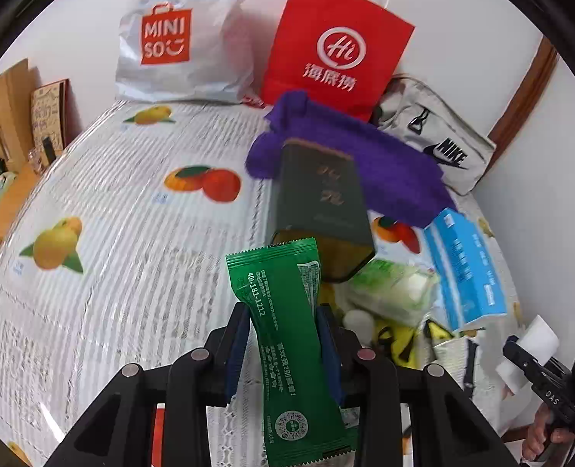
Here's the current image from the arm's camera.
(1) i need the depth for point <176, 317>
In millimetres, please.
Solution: 151
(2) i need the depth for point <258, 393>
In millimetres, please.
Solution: 135
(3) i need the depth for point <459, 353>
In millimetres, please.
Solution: 159
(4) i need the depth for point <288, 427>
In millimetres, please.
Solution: 76
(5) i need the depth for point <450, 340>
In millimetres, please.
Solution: 162
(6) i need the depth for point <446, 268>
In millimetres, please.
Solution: 252
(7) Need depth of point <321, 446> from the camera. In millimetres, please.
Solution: 68
